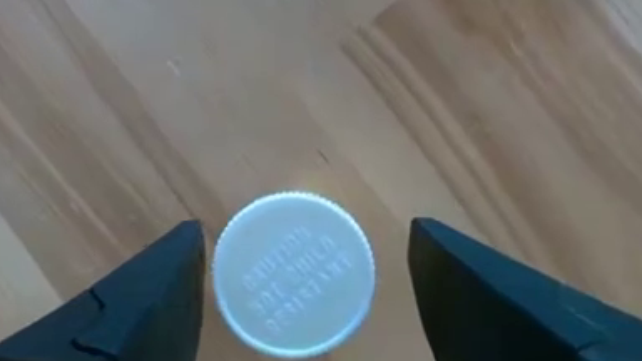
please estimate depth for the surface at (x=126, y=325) 6.2 cm
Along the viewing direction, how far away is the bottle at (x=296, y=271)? 8.7 cm
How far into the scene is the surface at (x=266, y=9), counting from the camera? 14.8 cm
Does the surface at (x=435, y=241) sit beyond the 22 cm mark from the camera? nope
